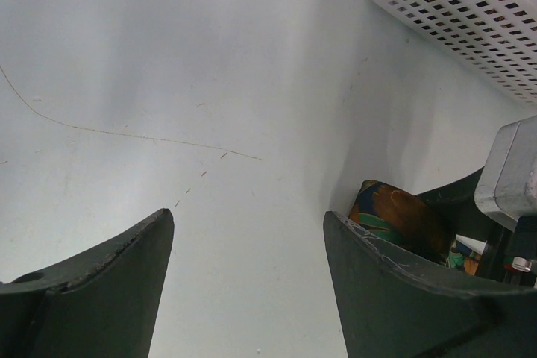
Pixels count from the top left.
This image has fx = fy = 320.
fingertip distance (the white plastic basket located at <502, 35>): 25 cm
